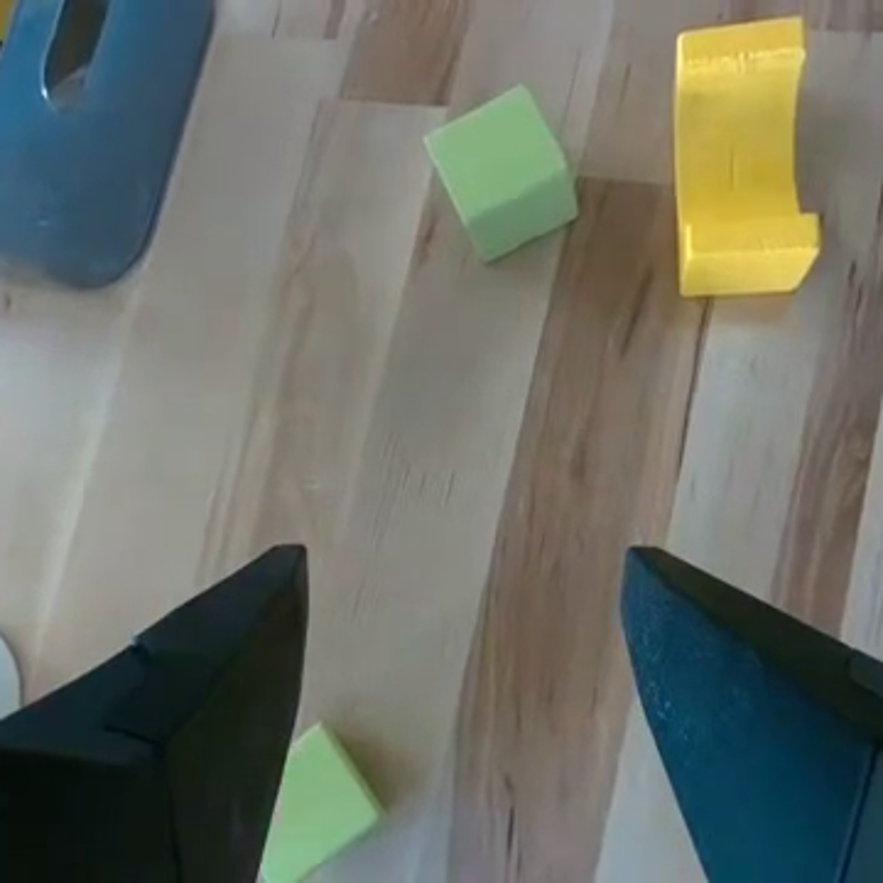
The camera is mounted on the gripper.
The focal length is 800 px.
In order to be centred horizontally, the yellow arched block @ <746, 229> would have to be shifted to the left.
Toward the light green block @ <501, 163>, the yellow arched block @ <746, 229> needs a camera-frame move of 0.056 m left, 0.023 m up and 0.020 m forward.
